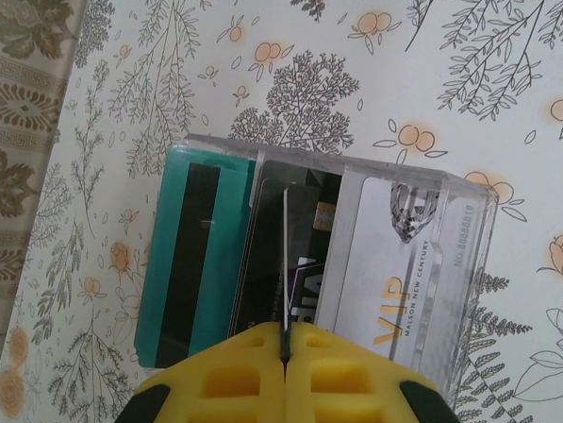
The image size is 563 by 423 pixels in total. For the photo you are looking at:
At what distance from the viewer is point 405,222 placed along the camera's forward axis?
13.6cm

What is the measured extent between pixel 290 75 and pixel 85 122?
6.81 inches

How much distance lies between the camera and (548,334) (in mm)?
145

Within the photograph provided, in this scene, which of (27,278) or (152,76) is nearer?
(152,76)

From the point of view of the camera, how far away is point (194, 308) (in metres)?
0.150

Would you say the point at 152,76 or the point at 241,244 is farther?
the point at 152,76

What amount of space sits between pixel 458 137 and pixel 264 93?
0.104m

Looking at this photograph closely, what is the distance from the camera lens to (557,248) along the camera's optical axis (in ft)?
0.474

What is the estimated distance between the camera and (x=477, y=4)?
6.32 inches

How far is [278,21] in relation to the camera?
20.5 cm

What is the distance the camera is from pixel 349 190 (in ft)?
0.426

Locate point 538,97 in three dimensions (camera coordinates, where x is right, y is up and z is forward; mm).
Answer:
(105, 46, 149)

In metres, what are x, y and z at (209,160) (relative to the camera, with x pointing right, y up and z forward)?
(-0.029, 0.021, 0.147)

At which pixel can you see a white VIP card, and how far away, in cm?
(388, 283), 13.5 cm

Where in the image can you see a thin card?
(284,255)

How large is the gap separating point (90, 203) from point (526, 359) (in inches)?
10.93

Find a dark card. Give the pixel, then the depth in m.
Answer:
(261,265), 0.141 m

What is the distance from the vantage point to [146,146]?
0.246 meters

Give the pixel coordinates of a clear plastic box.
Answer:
(472, 265)

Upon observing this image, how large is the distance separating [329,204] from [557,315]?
100 mm

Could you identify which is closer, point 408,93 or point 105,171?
point 408,93
